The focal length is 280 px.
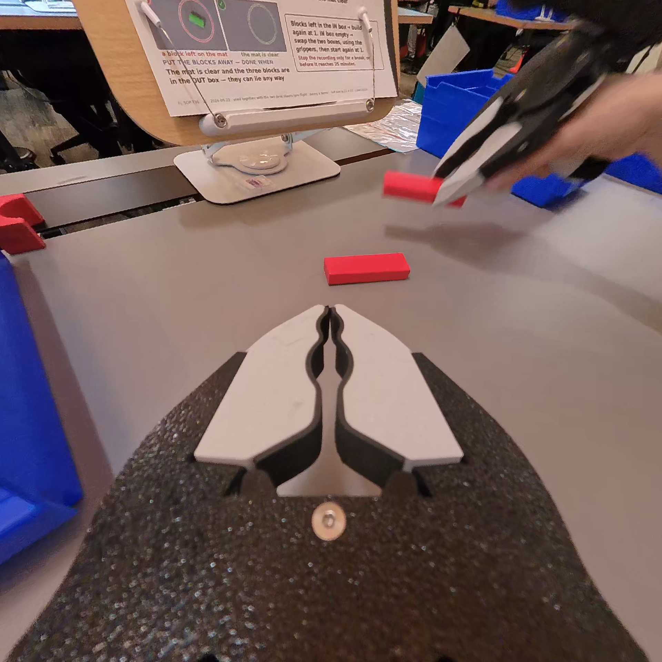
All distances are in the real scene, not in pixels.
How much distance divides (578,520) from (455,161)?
13.10 inches

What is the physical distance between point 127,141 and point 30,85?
35.3 cm

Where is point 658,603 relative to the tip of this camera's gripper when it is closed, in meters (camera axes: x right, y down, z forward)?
(0.190, 0.169, 0.018)

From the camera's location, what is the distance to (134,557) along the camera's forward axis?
45mm

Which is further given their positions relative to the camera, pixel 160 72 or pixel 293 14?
pixel 293 14

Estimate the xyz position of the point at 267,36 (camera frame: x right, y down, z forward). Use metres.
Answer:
(-0.064, -0.297, 0.280)

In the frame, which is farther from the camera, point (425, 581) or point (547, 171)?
point (547, 171)

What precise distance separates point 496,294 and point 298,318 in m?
0.281

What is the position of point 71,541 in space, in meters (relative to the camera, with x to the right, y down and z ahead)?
(-0.145, 0.118, 0.156)

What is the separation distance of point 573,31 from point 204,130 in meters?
0.324

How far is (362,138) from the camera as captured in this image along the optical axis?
554mm

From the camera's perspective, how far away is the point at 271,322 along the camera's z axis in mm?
261

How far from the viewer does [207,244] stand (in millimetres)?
321

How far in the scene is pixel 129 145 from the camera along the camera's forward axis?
51.00 inches

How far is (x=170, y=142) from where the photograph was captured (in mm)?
271

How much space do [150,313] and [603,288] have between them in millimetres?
499

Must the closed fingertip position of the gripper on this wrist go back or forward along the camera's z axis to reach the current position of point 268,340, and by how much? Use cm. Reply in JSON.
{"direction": "back", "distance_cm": 4.2}

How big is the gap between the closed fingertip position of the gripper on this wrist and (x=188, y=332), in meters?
0.163

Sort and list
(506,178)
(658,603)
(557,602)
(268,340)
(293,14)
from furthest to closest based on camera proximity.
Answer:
(293,14)
(506,178)
(658,603)
(268,340)
(557,602)

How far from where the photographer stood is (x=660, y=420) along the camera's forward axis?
0.232m

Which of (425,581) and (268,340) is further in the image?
(268,340)

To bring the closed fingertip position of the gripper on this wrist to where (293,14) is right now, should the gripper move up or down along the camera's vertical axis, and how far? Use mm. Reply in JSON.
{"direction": "up", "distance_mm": 316}

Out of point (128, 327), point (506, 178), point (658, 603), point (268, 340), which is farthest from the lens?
point (506, 178)

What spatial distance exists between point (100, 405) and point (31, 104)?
3.654 meters

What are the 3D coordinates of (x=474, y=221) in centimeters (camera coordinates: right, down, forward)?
(20.6, -15.7, 40.0)

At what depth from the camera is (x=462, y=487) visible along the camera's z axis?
0.058 m

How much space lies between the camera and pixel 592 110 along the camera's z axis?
22.4 centimetres
